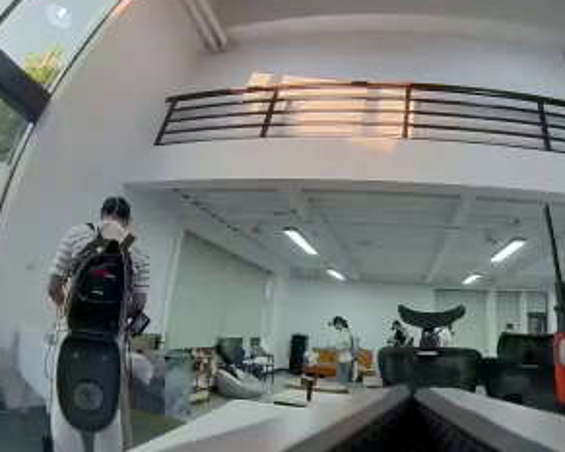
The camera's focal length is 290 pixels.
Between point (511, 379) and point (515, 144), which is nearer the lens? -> point (511, 379)
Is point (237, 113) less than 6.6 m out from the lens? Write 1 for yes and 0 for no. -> 1
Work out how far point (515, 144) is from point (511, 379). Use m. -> 2.49
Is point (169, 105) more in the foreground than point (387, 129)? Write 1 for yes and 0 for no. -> 0
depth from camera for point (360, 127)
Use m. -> 3.02
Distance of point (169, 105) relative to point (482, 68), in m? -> 4.09
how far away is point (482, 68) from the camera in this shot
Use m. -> 2.83
